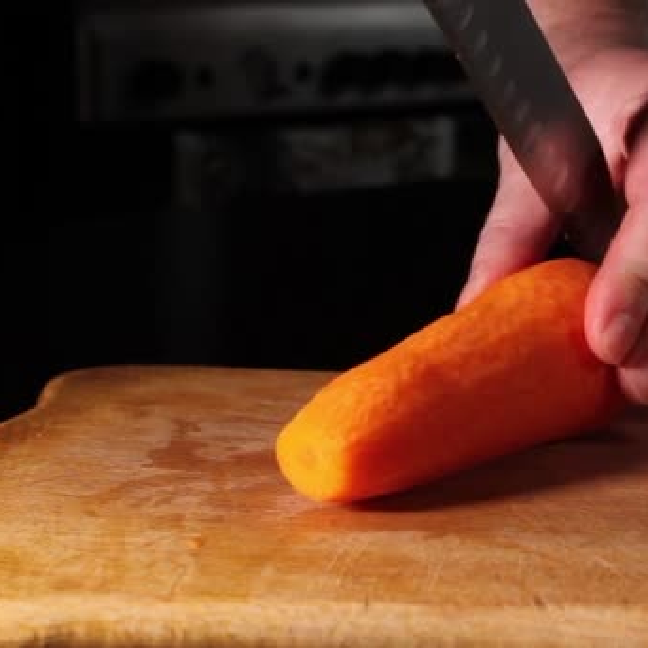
Operator: the carrot at 457,391 how wide
Robot: I'd put it at 2in.
